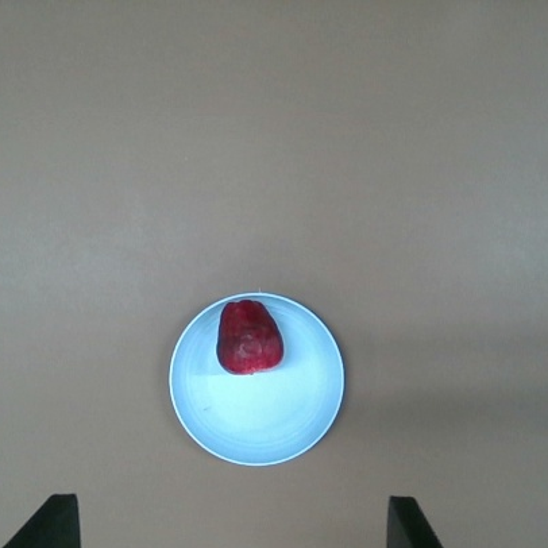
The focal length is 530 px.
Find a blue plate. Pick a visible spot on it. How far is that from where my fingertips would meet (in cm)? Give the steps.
Where the fingertips would meet: pixel (233, 527), depth ≈ 16.4 cm
Blue plate: pixel (259, 419), depth ≈ 61.6 cm
Ahead = object depth - fingertip depth = 61.6 - 16.4 = 45.2 cm
Right of the fingertips ≈ 0.3 cm
Down from the fingertips ≈ 4.3 cm
Distance = √(ahead² + right² + down²) = √(45.2² + 0.3² + 4.3²) = 45.4 cm
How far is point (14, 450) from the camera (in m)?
0.627
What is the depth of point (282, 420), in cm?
61.6
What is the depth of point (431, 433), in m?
0.625
